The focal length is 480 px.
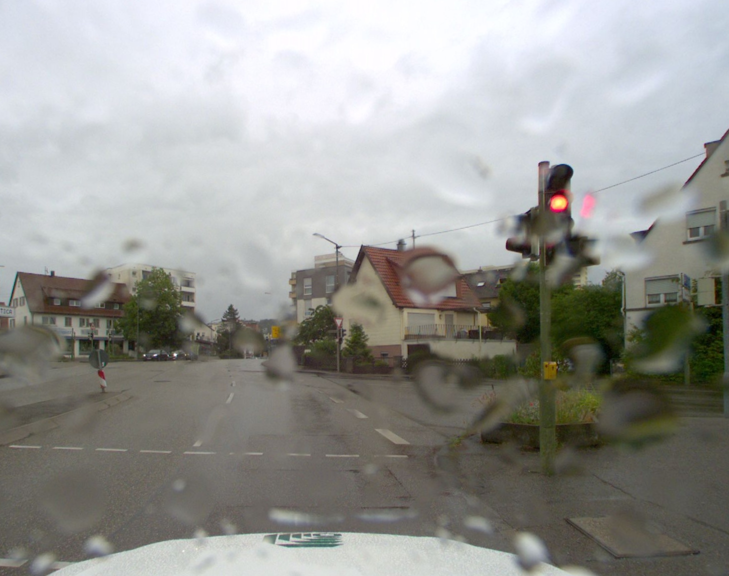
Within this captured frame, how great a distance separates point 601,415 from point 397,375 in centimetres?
1943

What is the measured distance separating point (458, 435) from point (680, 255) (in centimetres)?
2113

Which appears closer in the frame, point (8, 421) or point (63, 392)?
point (8, 421)

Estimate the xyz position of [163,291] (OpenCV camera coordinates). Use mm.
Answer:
(-30550, 454, 70072)

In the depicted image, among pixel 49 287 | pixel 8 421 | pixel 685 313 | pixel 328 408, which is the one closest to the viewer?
pixel 8 421

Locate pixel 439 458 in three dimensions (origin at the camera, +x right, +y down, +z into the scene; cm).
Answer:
(99, 230, 658)

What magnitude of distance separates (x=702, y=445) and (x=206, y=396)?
480 inches

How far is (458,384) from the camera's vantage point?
20975 mm

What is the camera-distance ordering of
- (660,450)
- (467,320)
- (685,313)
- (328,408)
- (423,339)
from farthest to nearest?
(467,320)
(423,339)
(685,313)
(328,408)
(660,450)

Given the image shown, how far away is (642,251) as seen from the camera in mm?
25740

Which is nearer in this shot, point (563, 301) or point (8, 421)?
point (8, 421)

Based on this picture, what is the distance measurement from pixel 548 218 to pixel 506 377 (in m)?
3.38

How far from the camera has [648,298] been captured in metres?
25.4

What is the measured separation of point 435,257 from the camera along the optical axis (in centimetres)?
4055

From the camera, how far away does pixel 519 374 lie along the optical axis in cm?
852

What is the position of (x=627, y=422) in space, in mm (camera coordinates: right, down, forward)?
(3980, 2083, 7950)

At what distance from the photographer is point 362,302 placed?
37.0m

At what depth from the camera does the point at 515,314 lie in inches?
1668

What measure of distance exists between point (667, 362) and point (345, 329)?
22072 mm

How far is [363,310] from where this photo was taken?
121ft

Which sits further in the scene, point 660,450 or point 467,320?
point 467,320

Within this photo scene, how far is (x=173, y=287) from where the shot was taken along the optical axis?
2806 inches

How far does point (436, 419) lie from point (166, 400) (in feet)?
25.0
